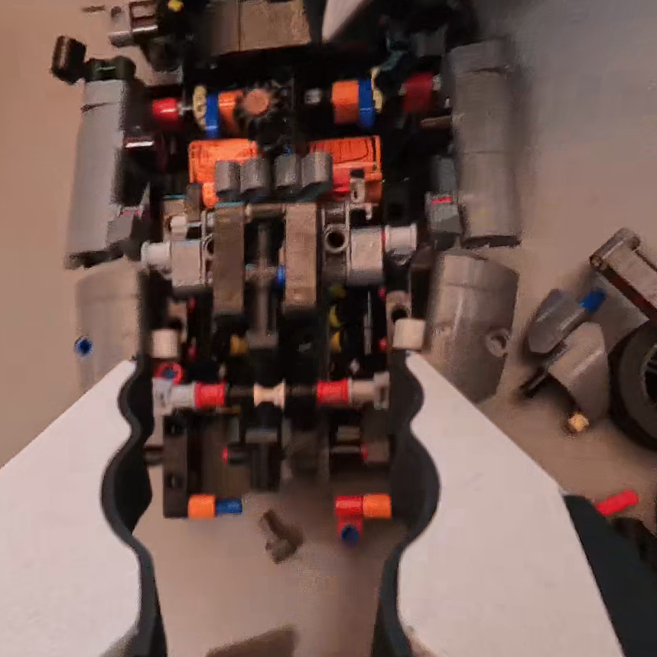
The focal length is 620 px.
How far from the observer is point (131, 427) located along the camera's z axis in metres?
0.102

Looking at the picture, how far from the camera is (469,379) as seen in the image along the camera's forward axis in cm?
16.8

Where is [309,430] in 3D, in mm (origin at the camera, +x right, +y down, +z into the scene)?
(-6, 30, 172)

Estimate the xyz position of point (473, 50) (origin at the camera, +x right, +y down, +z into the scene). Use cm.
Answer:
(3.8, -7.4, 18.9)

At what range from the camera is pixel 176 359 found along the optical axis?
0.566 ft

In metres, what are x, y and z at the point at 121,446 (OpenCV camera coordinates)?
(-0.035, 0.020, 0.097)

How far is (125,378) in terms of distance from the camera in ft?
0.383

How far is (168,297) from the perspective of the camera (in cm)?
18.0

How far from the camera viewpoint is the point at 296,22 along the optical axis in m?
0.191

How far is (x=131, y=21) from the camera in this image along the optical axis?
7.64 inches

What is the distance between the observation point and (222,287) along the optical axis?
156 mm

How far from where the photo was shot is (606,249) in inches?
7.73
